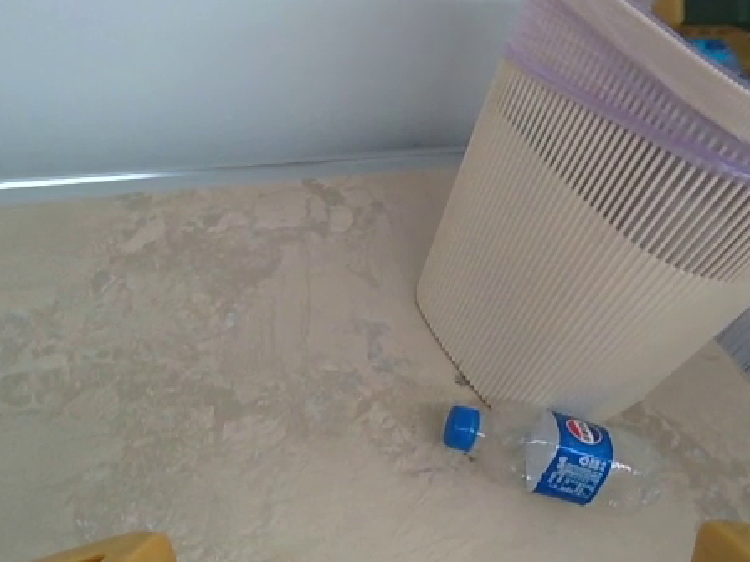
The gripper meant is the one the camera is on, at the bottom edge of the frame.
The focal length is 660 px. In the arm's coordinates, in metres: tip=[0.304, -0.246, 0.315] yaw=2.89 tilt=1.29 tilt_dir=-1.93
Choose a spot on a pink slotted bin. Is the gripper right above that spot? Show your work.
Pink slotted bin: at (615, 255)
Going straight down, the gripper lands: below the picture
Error right in the picture ≈ 0.160 m
Error up in the picture ≈ 0.270 m
Picture right, in the arm's axes = (cos(yaw), sin(yaw)) = (cos(2.89), sin(2.89)) = (-0.969, 0.249)
Picture up, in the arm's axes = (-sin(yaw), cos(yaw)) = (-0.249, -0.969)
Move = error right × picture right + error up × picture up = 0.160 × (-0.969, 0.249) + 0.270 × (-0.249, -0.969) = (-0.222, -0.222) m
New position = tip + move = (0.304, -0.246) + (-0.222, -0.222) = (0.082, -0.468) m
Distance to move = √((-0.222)² + (-0.222)²) = 0.314 m
Lined up (within 0.02 m)? 0.314 ≥ 0.02, so no
